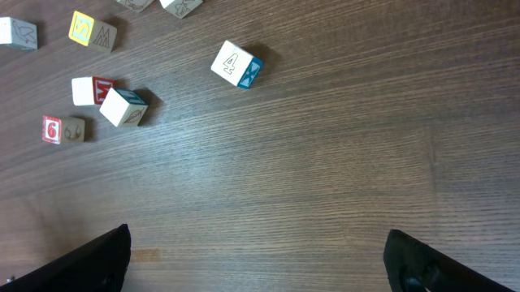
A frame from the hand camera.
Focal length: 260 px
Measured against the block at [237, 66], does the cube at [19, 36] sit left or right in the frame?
Left.
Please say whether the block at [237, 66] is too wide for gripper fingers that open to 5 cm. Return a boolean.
False
